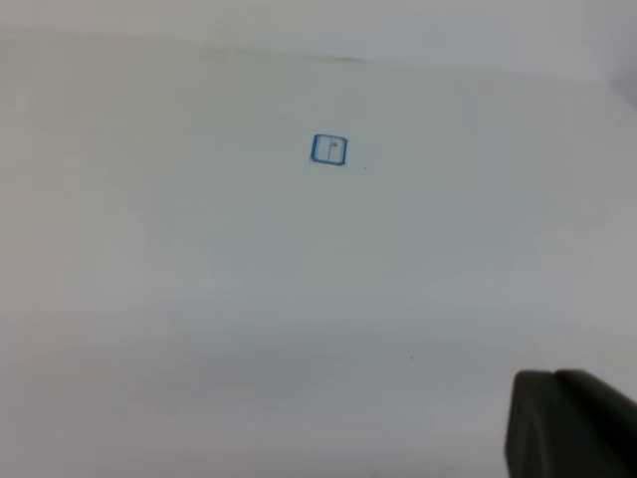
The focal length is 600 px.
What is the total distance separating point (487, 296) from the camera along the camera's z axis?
31.5cm

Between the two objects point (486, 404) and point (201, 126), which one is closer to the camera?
point (486, 404)

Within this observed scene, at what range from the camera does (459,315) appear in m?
0.30

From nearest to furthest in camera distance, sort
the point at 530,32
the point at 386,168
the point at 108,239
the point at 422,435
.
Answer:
the point at 422,435, the point at 108,239, the point at 386,168, the point at 530,32

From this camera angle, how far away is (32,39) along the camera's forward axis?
17.84 inches

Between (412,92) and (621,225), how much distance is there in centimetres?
18.7

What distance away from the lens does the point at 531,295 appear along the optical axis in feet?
1.04

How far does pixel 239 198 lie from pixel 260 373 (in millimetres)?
124

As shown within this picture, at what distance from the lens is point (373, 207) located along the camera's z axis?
363 millimetres

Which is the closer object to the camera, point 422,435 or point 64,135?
point 422,435

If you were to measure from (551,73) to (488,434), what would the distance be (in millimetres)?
369

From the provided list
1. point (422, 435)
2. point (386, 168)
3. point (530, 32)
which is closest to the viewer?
point (422, 435)

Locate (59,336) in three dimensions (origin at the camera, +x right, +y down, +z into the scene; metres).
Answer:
(-0.110, 0.035, 0.270)

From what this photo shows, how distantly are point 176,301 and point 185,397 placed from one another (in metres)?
0.05

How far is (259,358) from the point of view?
0.27 m

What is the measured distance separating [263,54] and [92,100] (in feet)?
0.49

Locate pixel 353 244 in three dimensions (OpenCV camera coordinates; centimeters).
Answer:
(2.5, -0.7, 33.6)

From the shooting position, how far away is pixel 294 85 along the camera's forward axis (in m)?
0.46

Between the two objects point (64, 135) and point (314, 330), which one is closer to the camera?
point (314, 330)

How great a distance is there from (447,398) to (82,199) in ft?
0.72

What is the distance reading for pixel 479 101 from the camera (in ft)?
1.57

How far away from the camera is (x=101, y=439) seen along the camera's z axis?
0.24 m

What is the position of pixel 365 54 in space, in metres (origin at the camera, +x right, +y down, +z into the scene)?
(0.047, -0.167, 0.502)
